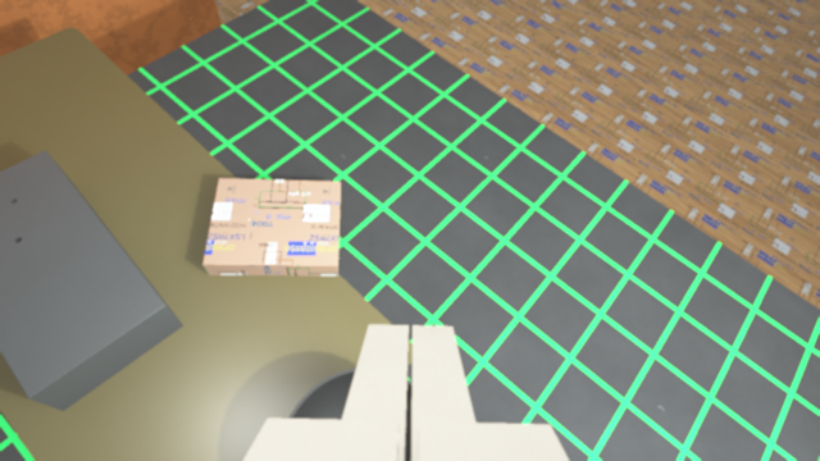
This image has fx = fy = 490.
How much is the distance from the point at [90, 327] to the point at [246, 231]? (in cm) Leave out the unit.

14.2

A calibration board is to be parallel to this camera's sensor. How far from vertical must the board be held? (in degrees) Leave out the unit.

59

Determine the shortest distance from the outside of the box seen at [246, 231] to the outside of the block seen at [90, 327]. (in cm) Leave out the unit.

4.2

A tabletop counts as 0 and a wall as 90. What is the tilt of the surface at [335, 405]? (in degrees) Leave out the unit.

54

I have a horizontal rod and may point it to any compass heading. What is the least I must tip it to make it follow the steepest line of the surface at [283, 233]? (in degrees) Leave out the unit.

0

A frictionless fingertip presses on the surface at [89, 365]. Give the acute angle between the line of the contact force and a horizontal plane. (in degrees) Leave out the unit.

1

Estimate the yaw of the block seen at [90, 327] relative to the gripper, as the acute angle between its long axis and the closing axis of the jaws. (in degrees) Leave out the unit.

45

